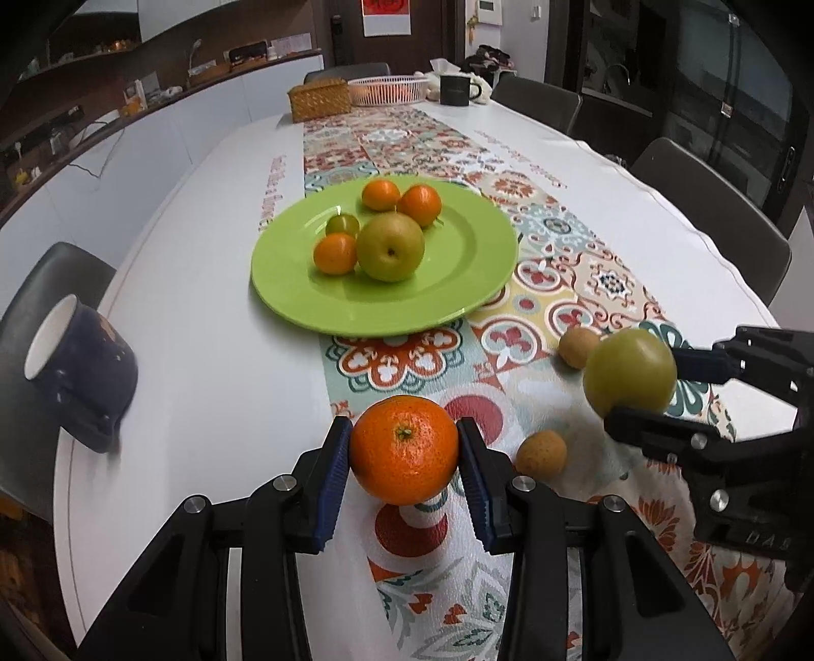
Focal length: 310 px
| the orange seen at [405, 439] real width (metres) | 0.04 |
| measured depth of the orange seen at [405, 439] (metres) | 0.10 |
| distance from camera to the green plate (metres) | 0.24 |
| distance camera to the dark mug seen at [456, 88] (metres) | 0.63 |
